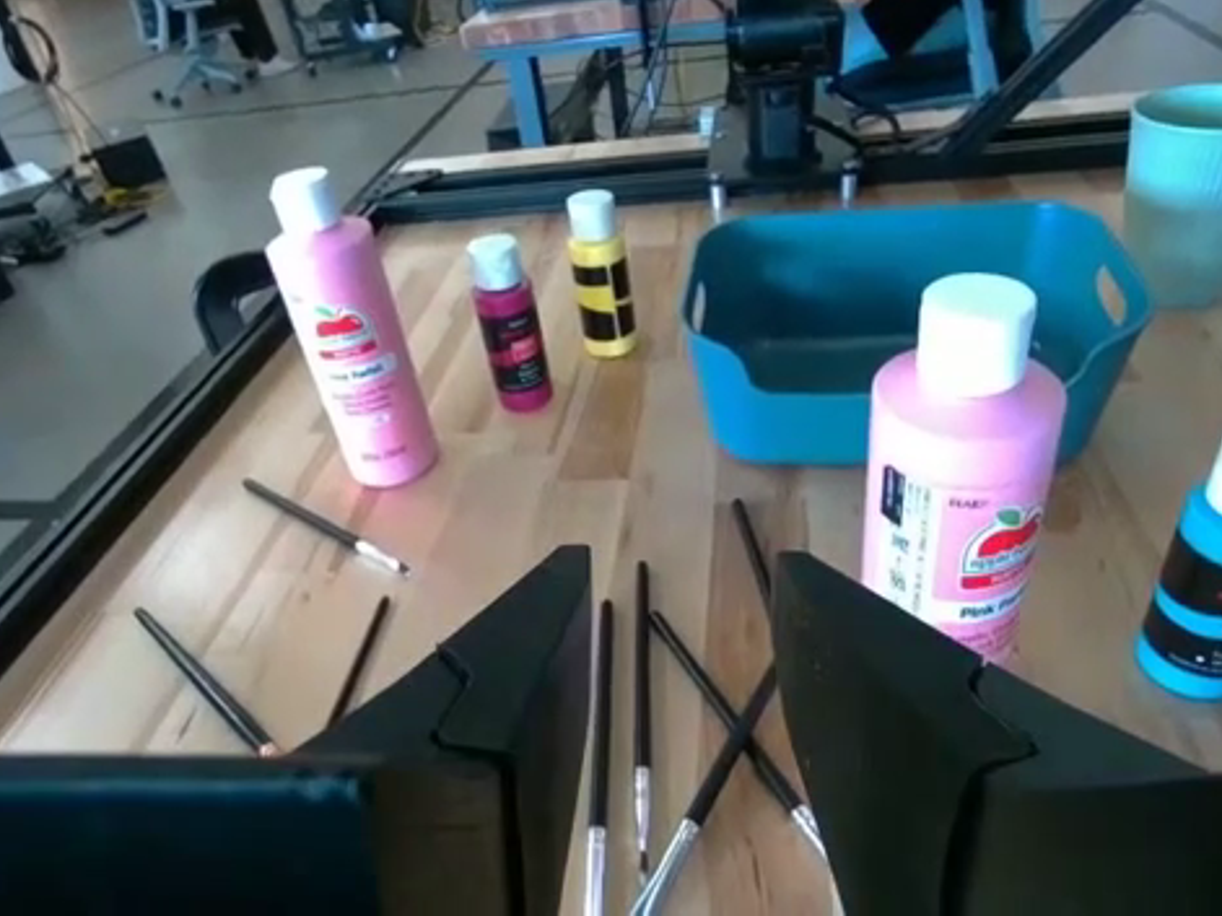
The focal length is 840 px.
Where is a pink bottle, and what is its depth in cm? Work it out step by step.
Position in the image: (963, 398)
Edge pixels: (869, 443), (1050, 479)
Size in pixels = sqrt((1050 - 869)**2 + (479 - 443)**2) = 185 px
Physical size ~ 4.8 cm
Distance = focal length * physical size / size in pixels = 840 * 4.8 / 185 = 21.8 cm
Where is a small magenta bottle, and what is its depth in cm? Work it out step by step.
Position in the image: (504, 294)
Edge pixels: (488, 235), (532, 411)
Size in pixels = sqrt((532 - 488)**2 + (411 - 235)**2) = 181 px
Physical size ~ 10.3 cm
Distance = focal length * physical size / size in pixels = 840 * 10.3 / 181 = 47.8 cm
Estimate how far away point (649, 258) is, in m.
0.643
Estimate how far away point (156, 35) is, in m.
4.988
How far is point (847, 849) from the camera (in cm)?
8.1
